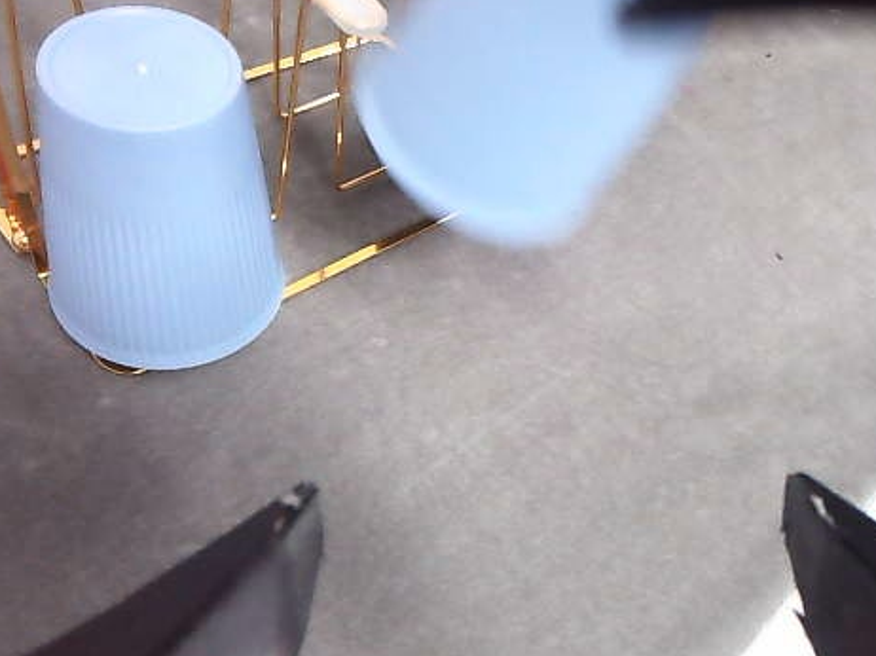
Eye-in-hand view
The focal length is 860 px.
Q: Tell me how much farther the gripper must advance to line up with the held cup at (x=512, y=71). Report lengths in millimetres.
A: 107 mm
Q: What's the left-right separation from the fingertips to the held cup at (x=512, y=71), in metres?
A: left by 0.011 m
